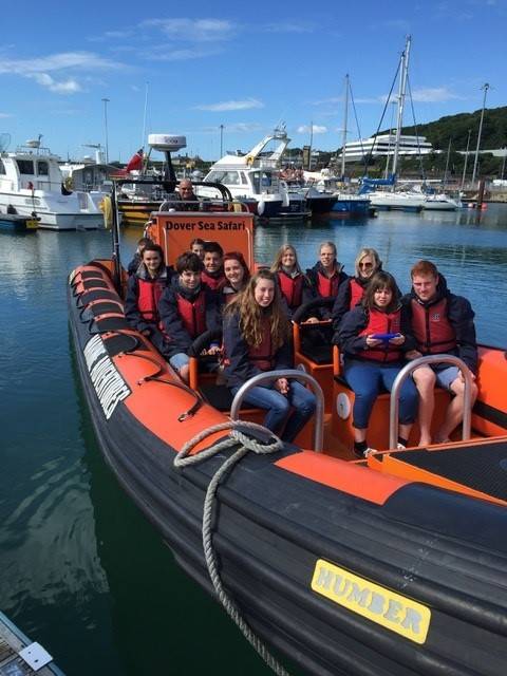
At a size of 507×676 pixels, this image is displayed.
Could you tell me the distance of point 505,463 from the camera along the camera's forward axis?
2.47m

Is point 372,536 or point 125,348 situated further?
point 125,348

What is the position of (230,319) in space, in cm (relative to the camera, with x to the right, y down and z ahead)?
(-13, -10, 310)

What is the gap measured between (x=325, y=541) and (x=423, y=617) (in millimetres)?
354

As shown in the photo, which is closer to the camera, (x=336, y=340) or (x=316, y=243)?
(x=336, y=340)

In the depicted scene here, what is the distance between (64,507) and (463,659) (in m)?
2.69

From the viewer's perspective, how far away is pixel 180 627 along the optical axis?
8.49ft

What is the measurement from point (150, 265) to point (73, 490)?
1.83 m

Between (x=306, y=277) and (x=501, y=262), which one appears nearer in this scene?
(x=306, y=277)

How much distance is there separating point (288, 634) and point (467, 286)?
11.3 m

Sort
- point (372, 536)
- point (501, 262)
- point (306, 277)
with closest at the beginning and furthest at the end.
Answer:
point (372, 536) < point (306, 277) < point (501, 262)

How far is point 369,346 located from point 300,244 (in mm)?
17750

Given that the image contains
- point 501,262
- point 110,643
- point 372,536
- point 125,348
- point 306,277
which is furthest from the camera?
point 501,262

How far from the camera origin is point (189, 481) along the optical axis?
2301 mm

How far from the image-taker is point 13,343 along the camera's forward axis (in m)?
6.94

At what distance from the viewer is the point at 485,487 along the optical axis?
2.31m

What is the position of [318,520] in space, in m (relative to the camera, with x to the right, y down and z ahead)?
(0.22, 0.61, 1.86)

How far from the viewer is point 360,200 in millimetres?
35031

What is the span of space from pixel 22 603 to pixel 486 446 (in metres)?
2.36

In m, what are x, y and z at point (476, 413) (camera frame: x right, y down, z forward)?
(1.39, 0.47, 3.46)

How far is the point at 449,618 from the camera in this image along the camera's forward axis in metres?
1.54

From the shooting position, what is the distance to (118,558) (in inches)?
121

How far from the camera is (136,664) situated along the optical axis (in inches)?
95.0
